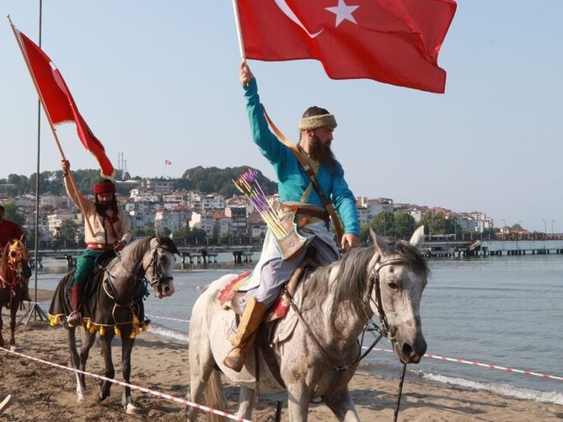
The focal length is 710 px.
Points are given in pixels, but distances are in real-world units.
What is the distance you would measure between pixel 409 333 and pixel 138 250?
5.52m

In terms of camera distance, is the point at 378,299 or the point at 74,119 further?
the point at 74,119

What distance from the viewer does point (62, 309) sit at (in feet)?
33.8

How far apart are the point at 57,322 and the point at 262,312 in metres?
5.90

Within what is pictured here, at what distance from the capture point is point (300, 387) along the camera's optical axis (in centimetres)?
504

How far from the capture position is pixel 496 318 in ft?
94.6

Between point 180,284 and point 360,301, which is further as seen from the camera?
point 180,284

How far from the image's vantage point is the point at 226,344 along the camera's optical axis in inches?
237

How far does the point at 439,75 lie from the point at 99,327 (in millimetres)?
5635

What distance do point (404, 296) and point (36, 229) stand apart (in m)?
14.3

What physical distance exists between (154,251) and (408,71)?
4035 millimetres

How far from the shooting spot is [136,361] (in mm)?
14235

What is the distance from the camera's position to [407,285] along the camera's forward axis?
4.42 meters

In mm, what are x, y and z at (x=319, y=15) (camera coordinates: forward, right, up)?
(6519, 344, 1792)

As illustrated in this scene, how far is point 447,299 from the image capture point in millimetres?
39683

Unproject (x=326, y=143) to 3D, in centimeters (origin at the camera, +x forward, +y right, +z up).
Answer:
(558, 35, 53)

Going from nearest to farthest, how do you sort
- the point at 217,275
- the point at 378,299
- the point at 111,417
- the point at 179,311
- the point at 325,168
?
1. the point at 378,299
2. the point at 325,168
3. the point at 111,417
4. the point at 179,311
5. the point at 217,275

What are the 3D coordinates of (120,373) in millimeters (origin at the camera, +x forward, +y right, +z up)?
(12568, -2830, -2851)

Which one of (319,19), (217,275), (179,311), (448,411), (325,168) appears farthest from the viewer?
(217,275)

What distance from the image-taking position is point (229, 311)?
6077 millimetres

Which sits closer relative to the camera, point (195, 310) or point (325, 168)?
point (325, 168)

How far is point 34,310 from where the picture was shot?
20238 millimetres

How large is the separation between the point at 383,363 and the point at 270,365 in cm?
1113
